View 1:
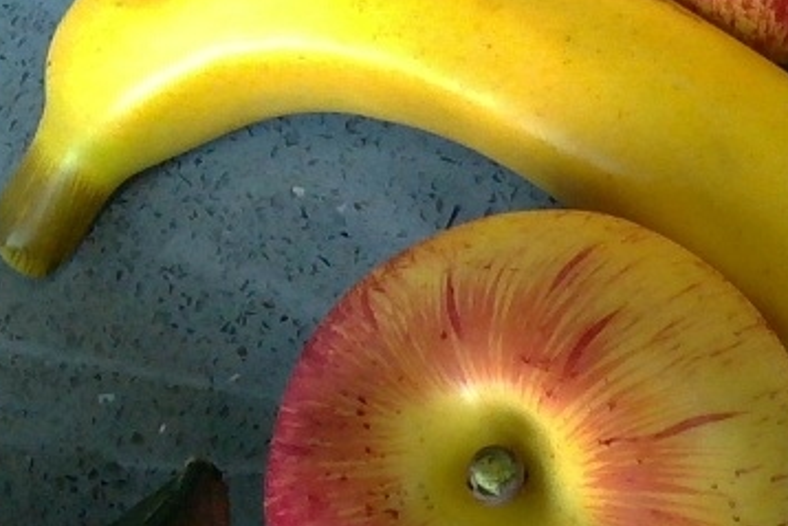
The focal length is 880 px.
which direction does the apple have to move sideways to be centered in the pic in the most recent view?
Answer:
left
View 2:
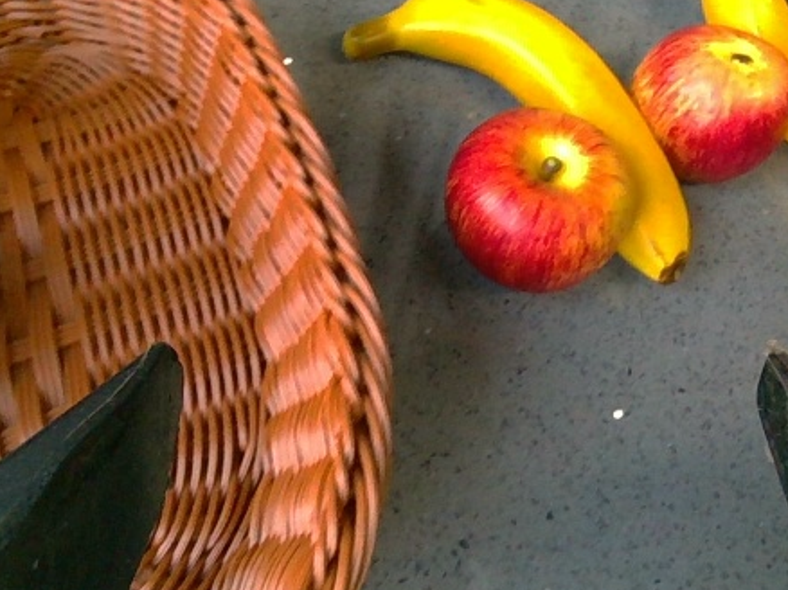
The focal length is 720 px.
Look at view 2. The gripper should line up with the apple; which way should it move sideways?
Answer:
right
